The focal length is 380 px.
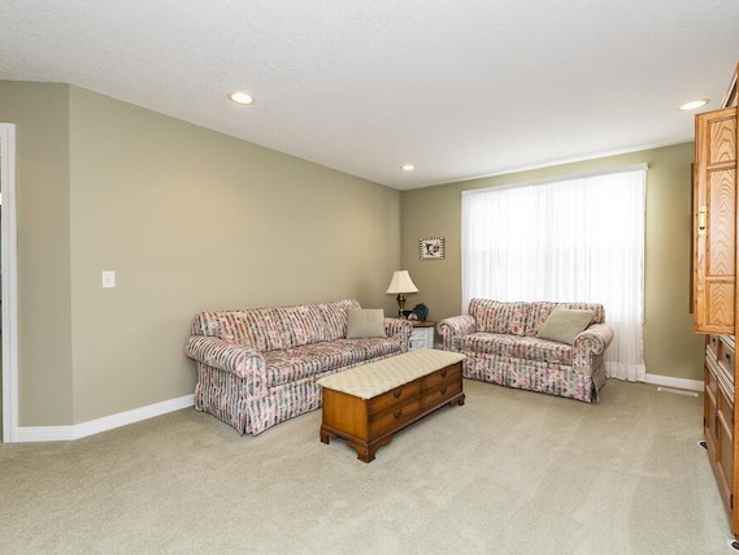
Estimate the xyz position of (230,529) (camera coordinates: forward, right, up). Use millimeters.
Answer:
(1701, -633, -1149)

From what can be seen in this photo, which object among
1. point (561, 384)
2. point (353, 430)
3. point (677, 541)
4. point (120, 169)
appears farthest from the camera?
point (561, 384)

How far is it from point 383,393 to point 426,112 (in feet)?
7.18

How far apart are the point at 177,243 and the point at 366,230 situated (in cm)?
262

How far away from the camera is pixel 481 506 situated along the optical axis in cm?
188

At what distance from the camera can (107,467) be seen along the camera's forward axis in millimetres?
2238

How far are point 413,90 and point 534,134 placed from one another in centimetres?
150

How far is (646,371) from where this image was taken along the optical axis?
13.1 feet

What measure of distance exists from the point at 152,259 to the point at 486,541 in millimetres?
2977

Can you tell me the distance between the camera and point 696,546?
1.61 metres

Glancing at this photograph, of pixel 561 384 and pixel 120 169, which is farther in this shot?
pixel 561 384

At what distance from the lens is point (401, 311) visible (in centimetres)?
504

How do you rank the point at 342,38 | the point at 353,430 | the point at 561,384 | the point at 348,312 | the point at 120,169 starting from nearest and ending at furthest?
the point at 342,38 → the point at 353,430 → the point at 120,169 → the point at 561,384 → the point at 348,312

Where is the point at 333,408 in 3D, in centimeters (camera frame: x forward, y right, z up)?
(255, -25, -89)

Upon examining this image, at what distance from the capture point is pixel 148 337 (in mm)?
3030

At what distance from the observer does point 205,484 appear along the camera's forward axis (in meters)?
2.06

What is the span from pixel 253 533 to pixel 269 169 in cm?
326

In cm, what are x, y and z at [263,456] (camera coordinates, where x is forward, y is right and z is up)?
(238, -68, -114)

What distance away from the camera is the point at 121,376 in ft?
9.44

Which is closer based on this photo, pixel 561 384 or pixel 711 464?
pixel 711 464

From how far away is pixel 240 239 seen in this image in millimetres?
3680

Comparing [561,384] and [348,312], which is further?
[348,312]

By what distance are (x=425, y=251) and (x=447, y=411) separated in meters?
2.87
